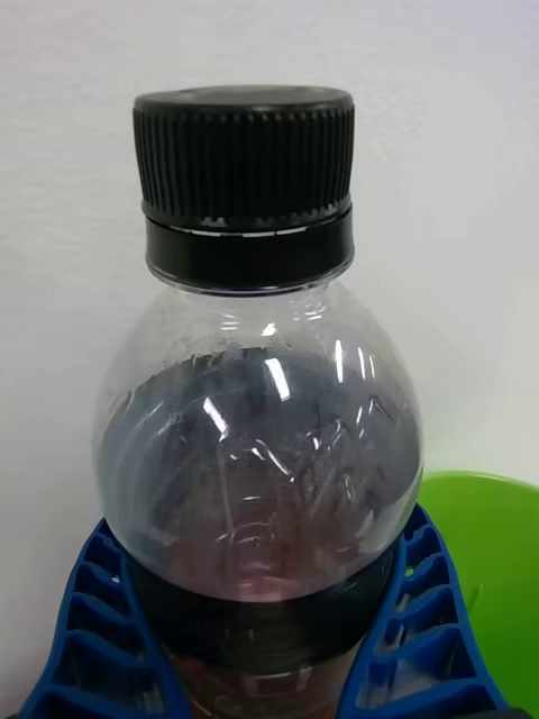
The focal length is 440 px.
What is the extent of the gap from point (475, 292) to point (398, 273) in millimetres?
64

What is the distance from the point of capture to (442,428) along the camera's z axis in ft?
0.957

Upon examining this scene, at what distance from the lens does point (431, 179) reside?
19.3cm

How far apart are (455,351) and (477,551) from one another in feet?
0.493

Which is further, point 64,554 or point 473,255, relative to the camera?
point 473,255

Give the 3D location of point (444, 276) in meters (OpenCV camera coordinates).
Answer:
(0.090, -0.044, 0.226)

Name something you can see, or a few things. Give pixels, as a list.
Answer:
- bottle (257, 426)

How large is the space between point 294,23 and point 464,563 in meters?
0.328

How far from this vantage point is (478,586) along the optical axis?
30.6 cm

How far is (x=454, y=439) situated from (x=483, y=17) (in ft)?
0.775

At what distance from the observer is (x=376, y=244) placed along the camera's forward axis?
197 mm

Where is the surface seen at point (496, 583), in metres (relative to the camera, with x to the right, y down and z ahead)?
(0.159, 0.154, 0.303)

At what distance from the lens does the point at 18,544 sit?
0.179m

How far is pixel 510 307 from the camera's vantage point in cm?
26.8

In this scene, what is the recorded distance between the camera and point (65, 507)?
0.595 ft

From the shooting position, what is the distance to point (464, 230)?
0.715 ft

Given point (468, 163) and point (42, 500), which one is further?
point (468, 163)
